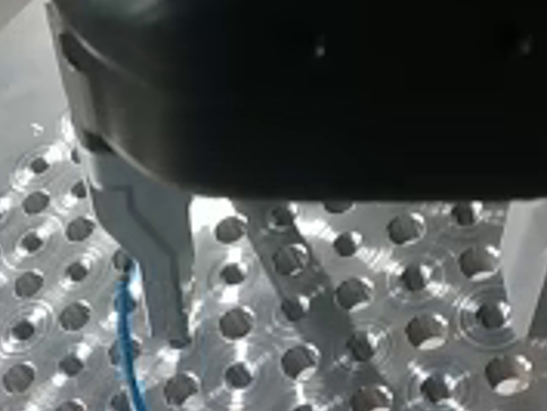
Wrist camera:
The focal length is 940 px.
the spot at 267,254 or the spot at 20,4 farther away	The spot at 20,4.
the spot at 418,360 z-depth	19 centimetres.
camera range to the spot at 23,137	28 centimetres.
nearer of the spot at 363,397 and the spot at 254,233	The spot at 363,397.
